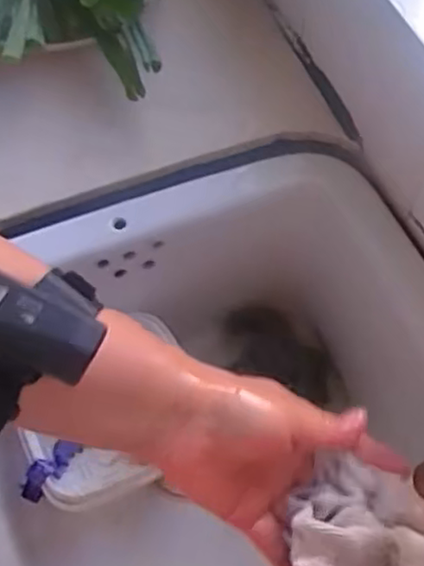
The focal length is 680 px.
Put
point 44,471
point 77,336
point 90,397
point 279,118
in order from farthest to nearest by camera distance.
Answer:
point 279,118 → point 44,471 → point 90,397 → point 77,336

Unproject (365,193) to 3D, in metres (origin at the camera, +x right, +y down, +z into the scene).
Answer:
(0.125, -0.073, 0.536)

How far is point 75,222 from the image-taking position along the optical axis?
52.6 centimetres

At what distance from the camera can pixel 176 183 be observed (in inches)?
21.34

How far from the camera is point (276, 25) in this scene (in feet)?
1.998

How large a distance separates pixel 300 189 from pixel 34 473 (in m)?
0.288

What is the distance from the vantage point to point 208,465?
0.394m

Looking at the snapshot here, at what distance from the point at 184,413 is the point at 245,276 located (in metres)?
0.243

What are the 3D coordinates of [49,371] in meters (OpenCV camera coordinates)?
(-0.078, 0.042, 0.350)

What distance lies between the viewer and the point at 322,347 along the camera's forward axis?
63.5 cm

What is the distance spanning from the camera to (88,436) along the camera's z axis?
1.276ft

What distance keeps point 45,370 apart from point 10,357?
0.057 ft

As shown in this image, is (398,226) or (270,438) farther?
(398,226)

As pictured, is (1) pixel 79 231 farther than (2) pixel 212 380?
Yes

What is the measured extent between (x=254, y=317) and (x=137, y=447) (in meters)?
0.269

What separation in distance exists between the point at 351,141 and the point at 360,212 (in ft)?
0.220

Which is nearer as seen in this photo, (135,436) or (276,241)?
(135,436)

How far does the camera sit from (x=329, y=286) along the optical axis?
0.586 meters

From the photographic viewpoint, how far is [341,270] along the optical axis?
565 millimetres

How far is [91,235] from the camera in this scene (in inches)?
20.62

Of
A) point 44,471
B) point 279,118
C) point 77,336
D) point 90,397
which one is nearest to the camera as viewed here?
point 77,336

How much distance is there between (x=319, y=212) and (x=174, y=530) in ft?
0.974

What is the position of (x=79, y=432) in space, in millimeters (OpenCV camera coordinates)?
(-70, 79, 388)
